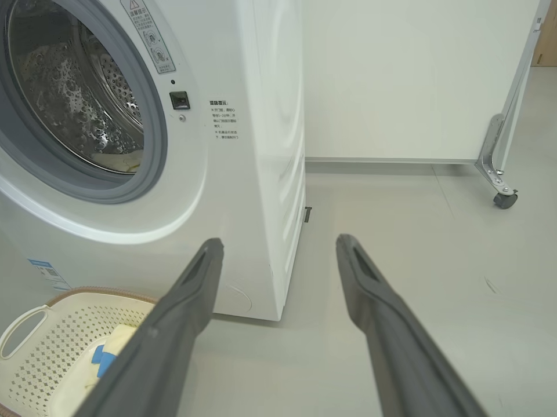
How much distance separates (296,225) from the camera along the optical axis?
69.5 cm

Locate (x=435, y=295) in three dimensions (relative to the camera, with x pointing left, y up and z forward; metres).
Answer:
(-0.337, -0.187, 0.618)

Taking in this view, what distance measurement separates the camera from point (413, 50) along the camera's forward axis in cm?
77.7

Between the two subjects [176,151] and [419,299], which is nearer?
[176,151]

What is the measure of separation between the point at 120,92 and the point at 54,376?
0.563 meters

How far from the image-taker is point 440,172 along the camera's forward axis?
3.304ft

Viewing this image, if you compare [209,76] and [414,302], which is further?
[414,302]

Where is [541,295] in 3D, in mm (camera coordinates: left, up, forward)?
(-554, -183, 590)

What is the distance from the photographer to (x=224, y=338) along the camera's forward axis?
0.578 metres

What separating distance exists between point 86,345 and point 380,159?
0.947m

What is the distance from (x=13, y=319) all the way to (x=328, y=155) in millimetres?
971

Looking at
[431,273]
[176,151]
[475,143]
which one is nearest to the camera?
[176,151]

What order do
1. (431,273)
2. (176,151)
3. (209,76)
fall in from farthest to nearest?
(431,273)
(176,151)
(209,76)

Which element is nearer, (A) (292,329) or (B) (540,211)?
(A) (292,329)

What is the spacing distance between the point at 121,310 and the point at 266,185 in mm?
386

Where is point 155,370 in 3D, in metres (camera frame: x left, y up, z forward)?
(0.026, -0.035, 0.061)

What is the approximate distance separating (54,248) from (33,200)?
10.9cm

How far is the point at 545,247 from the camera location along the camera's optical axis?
0.691 metres

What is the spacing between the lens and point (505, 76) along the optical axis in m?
0.780

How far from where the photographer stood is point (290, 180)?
56.9 cm

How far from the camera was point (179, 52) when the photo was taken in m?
0.300

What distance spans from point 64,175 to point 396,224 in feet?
2.532

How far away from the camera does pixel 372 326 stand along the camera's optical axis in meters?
0.079
